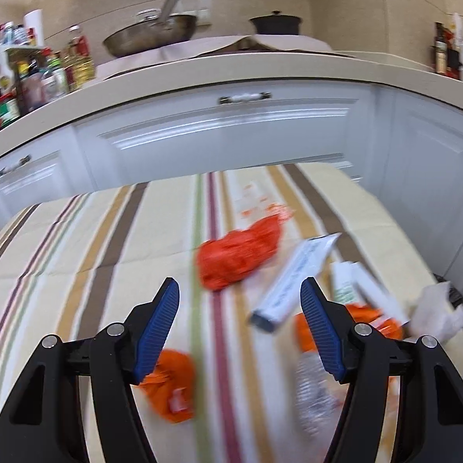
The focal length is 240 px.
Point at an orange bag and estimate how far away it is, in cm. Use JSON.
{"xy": [225, 260], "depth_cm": 21.1}
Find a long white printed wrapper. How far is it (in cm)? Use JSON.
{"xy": [308, 258], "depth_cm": 22.7}
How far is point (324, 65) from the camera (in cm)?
46.7
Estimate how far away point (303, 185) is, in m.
0.382
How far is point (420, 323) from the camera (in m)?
0.144
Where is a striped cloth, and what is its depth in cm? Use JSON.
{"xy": [71, 265], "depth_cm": 27.3}
